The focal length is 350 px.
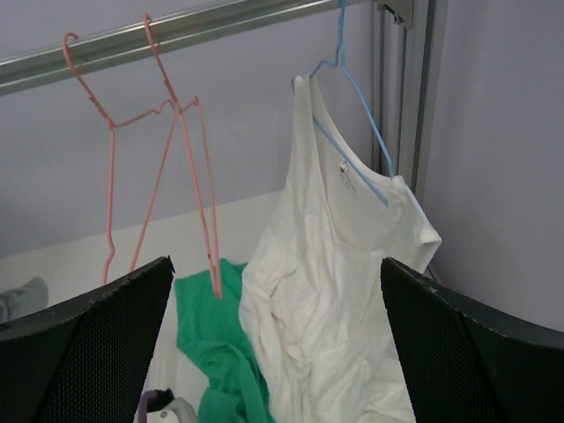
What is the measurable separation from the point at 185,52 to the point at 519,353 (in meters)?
0.729

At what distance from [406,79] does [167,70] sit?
47.5cm

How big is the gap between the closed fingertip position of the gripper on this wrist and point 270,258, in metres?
0.561

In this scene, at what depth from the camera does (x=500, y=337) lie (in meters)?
0.070

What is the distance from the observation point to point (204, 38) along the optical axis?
1.169 feet

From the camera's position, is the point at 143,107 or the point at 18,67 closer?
the point at 18,67

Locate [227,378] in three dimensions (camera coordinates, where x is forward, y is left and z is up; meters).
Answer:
(0.530, 0.083, -0.253)

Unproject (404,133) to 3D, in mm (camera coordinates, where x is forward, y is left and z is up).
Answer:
(474, -170, 112)

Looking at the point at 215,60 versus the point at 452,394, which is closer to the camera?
the point at 452,394

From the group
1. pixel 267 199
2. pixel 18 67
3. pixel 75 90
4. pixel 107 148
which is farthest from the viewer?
pixel 267 199

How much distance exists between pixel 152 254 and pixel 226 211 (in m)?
0.211

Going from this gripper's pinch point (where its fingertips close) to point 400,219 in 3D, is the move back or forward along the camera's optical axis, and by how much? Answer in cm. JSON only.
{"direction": "forward", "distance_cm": 19.2}

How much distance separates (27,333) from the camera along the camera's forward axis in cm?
7.0

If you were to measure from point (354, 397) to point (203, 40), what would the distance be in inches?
18.50

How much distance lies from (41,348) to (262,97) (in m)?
0.737

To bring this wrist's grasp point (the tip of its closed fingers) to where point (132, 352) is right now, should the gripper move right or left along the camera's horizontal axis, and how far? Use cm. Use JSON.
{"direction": "left", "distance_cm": 4.5}

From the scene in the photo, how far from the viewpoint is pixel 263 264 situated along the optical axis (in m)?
0.702

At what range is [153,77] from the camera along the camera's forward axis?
687 millimetres

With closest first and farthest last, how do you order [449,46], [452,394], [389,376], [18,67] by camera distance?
[452,394], [18,67], [449,46], [389,376]

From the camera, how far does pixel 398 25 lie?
410 mm

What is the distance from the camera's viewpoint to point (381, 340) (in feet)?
1.376

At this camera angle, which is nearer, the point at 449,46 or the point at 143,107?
the point at 449,46

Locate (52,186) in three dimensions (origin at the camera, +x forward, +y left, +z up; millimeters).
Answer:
(813, 546, 67)

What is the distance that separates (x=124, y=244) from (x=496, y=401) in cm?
93.0

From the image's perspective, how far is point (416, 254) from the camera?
327 mm

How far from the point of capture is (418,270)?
0.335 meters

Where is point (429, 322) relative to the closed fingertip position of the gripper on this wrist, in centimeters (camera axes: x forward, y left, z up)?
(-4.7, -4.8, -1.2)
